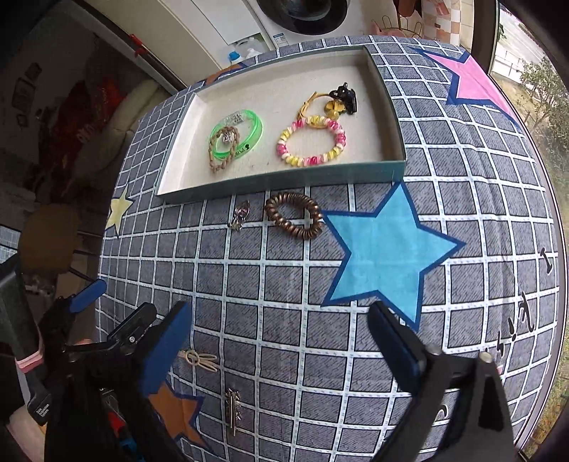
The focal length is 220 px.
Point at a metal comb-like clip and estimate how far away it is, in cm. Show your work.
Position in the image: (242, 210)
Edge pixels: (232, 229), (246, 200)
Span in pixels = sqrt((246 - 232)**2 + (229 - 200)**2) = 32 px
Real span ~ 3.4 cm
Depth = focal length * real span / span in pixels = 220 * 3.4 / 32 = 23.4 cm
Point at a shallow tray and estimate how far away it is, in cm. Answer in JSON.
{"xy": [275, 89], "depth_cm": 26.4}
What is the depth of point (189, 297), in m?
0.240
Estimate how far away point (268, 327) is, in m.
0.197
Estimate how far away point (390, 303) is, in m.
0.161
